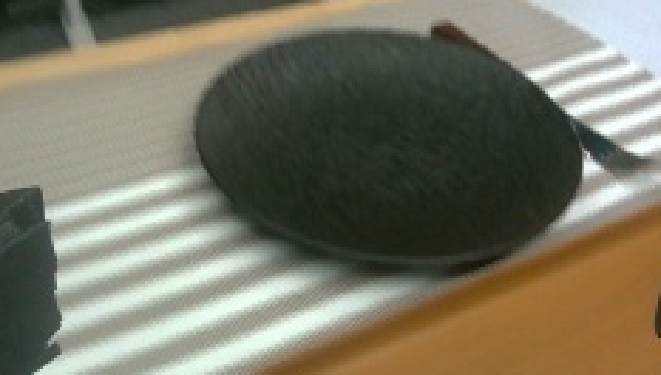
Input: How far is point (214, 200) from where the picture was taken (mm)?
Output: 319 millimeters
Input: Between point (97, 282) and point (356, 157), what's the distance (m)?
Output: 0.149 meters
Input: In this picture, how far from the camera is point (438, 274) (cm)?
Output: 29.0 centimeters
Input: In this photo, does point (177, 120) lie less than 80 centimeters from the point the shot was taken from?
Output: Yep
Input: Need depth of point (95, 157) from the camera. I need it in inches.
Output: 13.3 inches
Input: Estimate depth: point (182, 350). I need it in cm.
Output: 25.1 centimeters
